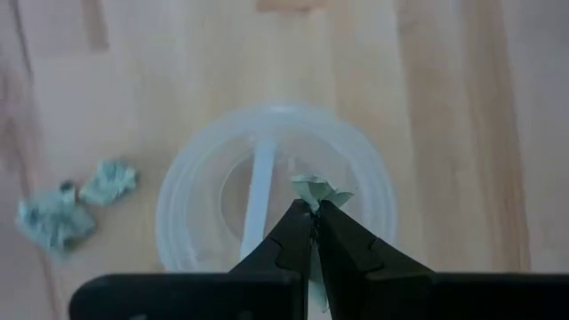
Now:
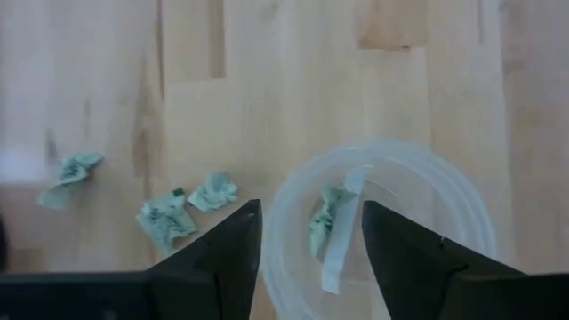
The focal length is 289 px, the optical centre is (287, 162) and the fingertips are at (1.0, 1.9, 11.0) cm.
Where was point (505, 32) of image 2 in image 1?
out of view
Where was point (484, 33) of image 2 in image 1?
out of view
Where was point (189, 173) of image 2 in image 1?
[77, 164]
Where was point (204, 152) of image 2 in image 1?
[92, 137]
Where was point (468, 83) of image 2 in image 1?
[367, 45]
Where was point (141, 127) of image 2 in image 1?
[6, 115]
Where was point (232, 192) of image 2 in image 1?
[130, 179]
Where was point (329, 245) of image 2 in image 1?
[244, 222]
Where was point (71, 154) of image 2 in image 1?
out of view
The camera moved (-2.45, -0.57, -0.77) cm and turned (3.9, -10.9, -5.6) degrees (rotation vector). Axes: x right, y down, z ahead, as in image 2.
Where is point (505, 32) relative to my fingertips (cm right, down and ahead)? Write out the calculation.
Match in image 1: out of view, so can't triangulate
Depth ≈ 19.7 cm
Right of the camera ≈ 15.1 cm
Down from the camera ≈ -9.0 cm
From the fingertips = (right, down, depth) - fingertips = (15.1, -9.0, 19.7) - (1.0, 1.9, 11.0) = (14.1, -10.9, 8.7) cm
Is that point where the fingertips would close? no
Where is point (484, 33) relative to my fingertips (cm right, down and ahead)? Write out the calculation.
Match in image 1: out of view, so can't triangulate
Depth ≈ 19.8 cm
Right of the camera ≈ 13.7 cm
Down from the camera ≈ -9.0 cm
From the fingertips = (right, down, depth) - fingertips = (13.7, -9.0, 19.8) - (1.0, 1.9, 11.0) = (12.7, -10.9, 8.8) cm
Is that point where the fingertips would close? no
